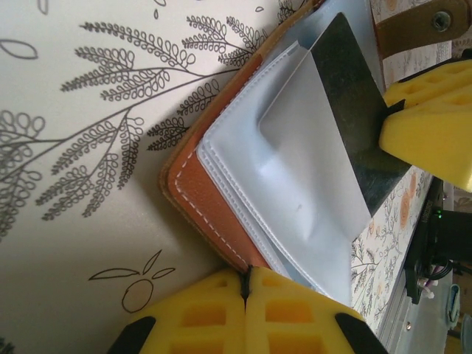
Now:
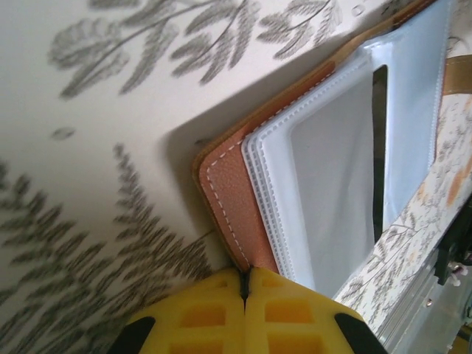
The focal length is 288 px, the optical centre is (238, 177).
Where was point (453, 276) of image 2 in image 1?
[426, 288]
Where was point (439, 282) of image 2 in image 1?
[413, 302]
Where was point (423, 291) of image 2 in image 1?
[401, 315]
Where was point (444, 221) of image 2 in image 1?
[403, 242]
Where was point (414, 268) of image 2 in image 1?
[384, 299]
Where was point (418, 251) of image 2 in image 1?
[384, 280]
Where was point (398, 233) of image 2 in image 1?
[359, 273]
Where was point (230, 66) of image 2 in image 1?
[120, 188]
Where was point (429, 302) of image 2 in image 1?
[409, 325]
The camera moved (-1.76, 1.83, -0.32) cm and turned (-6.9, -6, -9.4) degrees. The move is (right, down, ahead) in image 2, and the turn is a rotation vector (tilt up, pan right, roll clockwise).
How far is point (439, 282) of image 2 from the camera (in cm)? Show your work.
Same point in image 1: (413, 302)
Lens distortion: small
Without the rotation = (413, 302) rotated by (6.9, 6, 9.4) degrees = (426, 299)
Disparity in y = 299 − 282 = 17 px
Pixels from centre = 299 − 177 = 122 px
Depth = (focal length × move down − pixels from centre × move ahead) ÷ disparity = (288 × 1.83 − 122 × (-0.32)) ÷ 17 = (527.04 − (-39.04)) ÷ 17 = 566.08 ÷ 17 = 33.3 cm
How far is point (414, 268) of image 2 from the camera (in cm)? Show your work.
Same point in image 1: (384, 299)
Lens distortion: small
Without the rotation = (384, 299) rotated by (6.9, 6, 9.4) degrees = (396, 290)
Disparity in y = 290 − 268 = 22 px
Pixels from centre = 290 − 177 = 113 px
Depth = (focal length × move down − pixels from centre × move ahead) ÷ disparity = (288 × 1.83 − 113 × (-0.32)) ÷ 22 = (527.04 − (-36.16)) ÷ 22 = 563.2 ÷ 22 = 25.6 cm
